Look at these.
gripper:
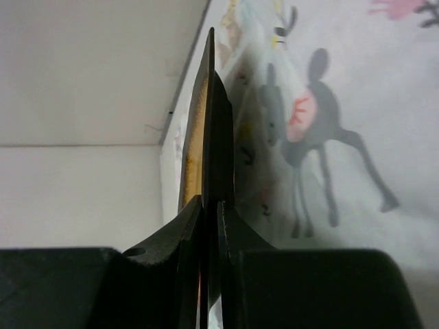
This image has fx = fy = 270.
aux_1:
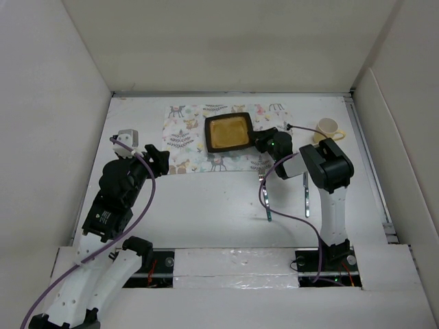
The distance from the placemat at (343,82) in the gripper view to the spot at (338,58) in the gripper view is 1.2 cm.
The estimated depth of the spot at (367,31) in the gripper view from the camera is 10.4 cm.
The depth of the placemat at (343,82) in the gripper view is 11.6 cm.
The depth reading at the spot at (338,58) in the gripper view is 11.8 cm.
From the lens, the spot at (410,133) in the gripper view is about 8.8 cm away.
